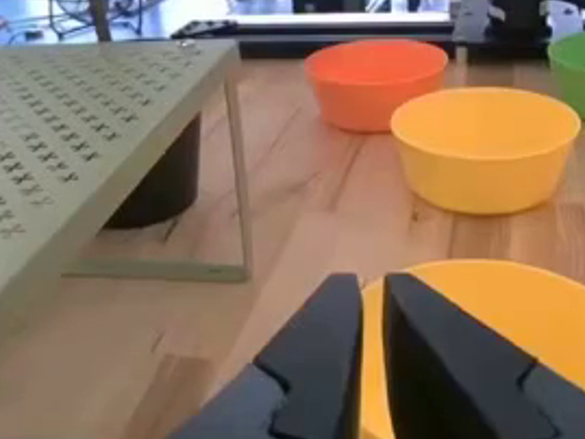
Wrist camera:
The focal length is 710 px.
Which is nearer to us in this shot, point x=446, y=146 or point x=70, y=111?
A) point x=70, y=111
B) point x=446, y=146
A

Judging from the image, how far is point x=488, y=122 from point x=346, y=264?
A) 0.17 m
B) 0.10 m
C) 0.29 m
A

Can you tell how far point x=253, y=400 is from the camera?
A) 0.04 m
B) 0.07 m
B

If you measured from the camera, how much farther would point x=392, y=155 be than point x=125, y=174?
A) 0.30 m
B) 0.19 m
A

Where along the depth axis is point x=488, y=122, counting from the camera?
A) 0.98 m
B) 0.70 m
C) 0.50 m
C

